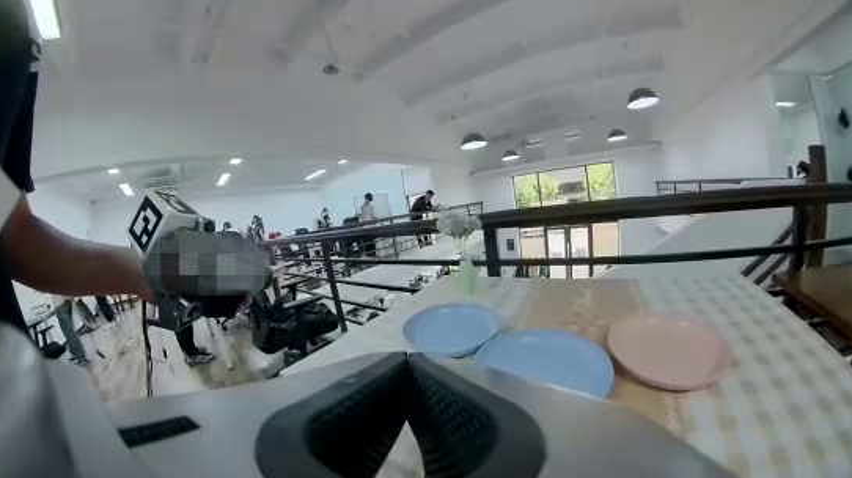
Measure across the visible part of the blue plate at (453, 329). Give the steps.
True span ≈ 23.4 cm
Opposite edges: (404, 330), (497, 330)
Span in pixels = 497 - 404 = 93 px
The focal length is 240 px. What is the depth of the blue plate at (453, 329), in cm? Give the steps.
Depth = focal length × true span / span in pixels = 240 × 23.4 / 93 = 60.4 cm
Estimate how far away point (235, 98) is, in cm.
250.9
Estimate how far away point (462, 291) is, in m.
0.874
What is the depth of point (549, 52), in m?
2.867
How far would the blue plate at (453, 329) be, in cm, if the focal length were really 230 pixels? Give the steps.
Depth = focal length × true span / span in pixels = 230 × 23.4 / 93 = 57.9 cm
